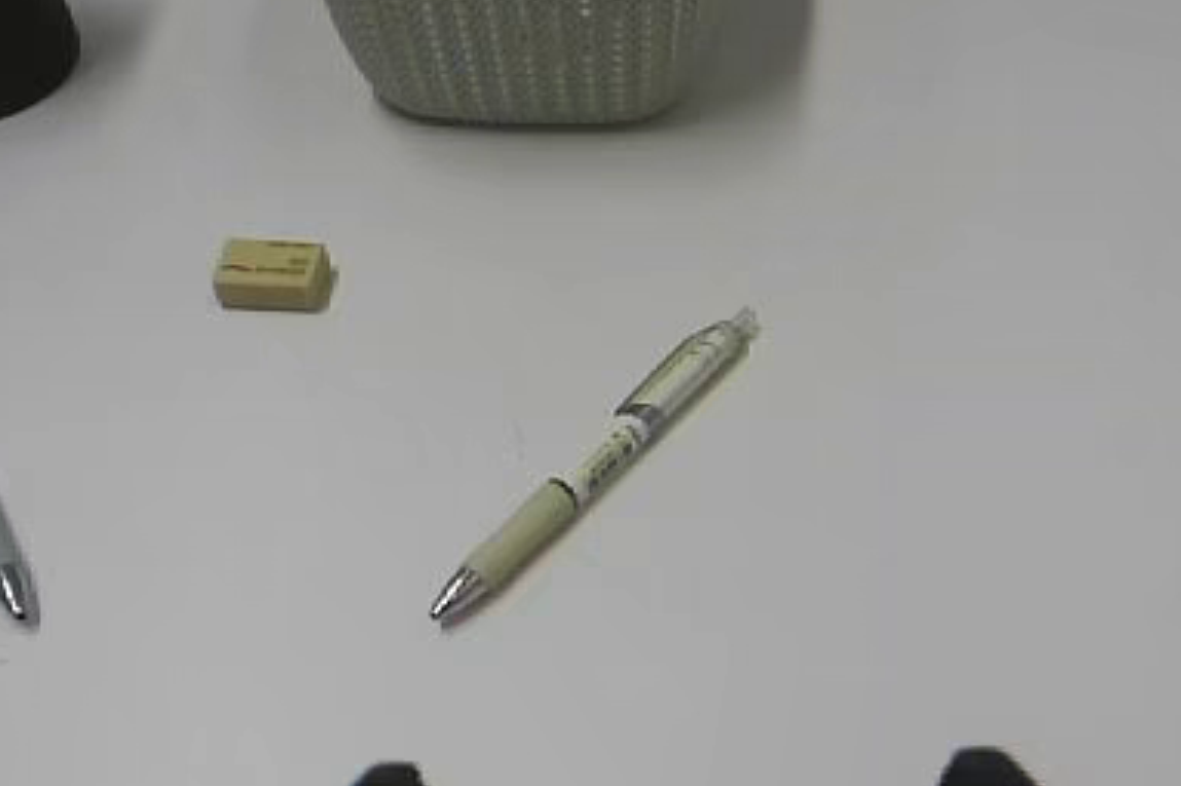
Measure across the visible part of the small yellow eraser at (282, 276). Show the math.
Actual span ≈ 3.6 cm
Opposite edges: (214, 272), (331, 279)
Span in the image = √((331 − 214)² + (279 − 272)²) = 117 px
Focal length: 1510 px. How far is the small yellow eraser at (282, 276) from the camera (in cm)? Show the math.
Distance = focal length × actual span / span in the image = 1510 × 3.6 / 117 = 46.5 cm
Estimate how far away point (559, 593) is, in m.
0.41
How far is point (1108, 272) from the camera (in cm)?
49.2
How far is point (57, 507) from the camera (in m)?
0.43
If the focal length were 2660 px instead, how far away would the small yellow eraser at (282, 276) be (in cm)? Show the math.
Distance = focal length × actual span / span in the image = 2660 × 3.6 / 117 = 81.8 cm
